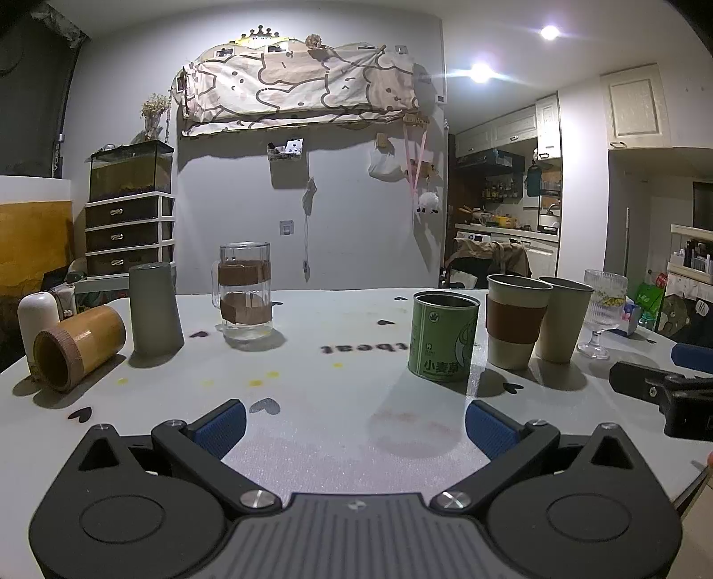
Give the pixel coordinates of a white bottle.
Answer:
(38,311)

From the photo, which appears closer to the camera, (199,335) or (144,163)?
(199,335)

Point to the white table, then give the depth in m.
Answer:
(338, 382), 0.338 m

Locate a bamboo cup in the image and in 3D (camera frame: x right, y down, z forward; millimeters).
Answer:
(77,348), at (-297, 25, 264)

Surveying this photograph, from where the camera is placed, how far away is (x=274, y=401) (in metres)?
0.30

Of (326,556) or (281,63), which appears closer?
(326,556)

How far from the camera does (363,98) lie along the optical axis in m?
1.10

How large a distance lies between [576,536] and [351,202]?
1.33m

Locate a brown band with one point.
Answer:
(247, 311)

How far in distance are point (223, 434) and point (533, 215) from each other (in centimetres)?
322.4

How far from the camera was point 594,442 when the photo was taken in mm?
70

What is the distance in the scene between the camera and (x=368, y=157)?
1.22 m

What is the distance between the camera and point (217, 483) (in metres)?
0.07

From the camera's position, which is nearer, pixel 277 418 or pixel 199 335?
pixel 277 418

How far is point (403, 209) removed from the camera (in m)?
1.31

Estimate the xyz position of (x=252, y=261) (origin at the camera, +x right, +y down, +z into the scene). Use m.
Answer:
(-0.137, -0.084, 0.424)

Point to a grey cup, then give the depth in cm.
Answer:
(153, 309), 36.9 cm

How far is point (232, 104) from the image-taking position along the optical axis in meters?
1.02

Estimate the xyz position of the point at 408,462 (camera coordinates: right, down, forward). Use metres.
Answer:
(0.038, 0.099, 0.222)

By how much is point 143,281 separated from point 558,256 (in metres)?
2.28

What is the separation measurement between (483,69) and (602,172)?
96.9cm

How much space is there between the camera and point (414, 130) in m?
1.19
